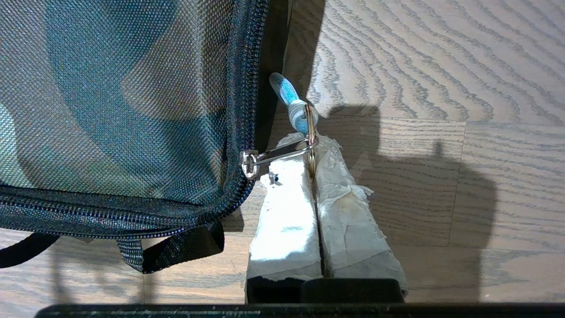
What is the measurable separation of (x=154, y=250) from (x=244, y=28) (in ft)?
0.445

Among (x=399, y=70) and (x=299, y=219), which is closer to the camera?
(x=299, y=219)

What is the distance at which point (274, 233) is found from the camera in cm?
8.2

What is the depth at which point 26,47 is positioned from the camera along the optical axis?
112 millimetres

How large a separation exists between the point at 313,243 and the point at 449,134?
0.258 m

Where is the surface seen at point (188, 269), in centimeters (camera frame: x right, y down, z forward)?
(-10.3, 11.8, 30.6)

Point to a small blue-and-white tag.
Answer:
(288, 98)

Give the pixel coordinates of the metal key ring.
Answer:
(311, 132)

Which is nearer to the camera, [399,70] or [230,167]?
[230,167]

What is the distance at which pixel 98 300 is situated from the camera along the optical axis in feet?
1.020

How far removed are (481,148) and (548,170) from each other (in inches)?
2.87

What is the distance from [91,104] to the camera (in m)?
0.116

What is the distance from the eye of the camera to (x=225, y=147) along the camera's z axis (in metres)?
0.118

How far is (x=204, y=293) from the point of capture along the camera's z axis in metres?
0.310

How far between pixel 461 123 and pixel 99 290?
422mm

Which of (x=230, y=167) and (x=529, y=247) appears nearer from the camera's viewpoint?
(x=230, y=167)

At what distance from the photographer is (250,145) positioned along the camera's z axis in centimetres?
11.8

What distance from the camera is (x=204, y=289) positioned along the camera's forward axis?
1.016 feet

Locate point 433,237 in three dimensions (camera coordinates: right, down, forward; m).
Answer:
(0.156, 0.080, 0.295)
